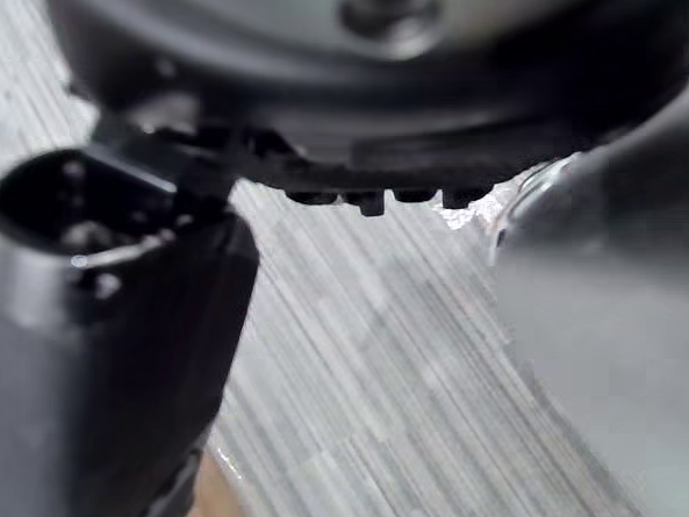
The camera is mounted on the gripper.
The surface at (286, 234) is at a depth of 79.7 cm.
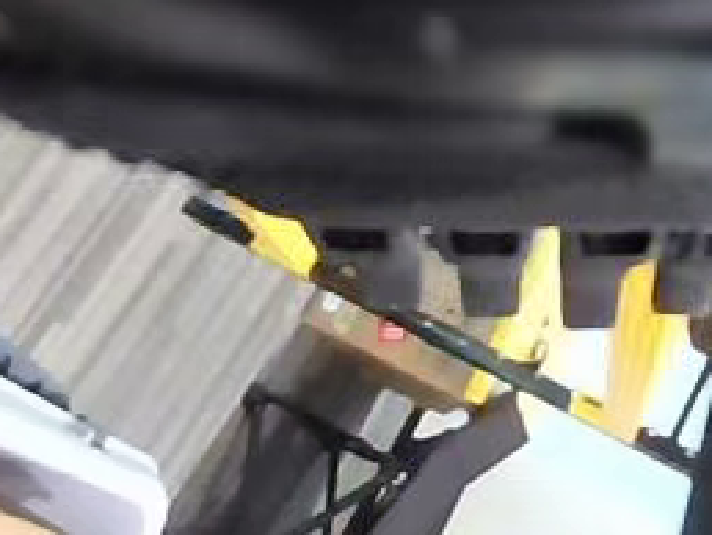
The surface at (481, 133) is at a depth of 5.2 cm.
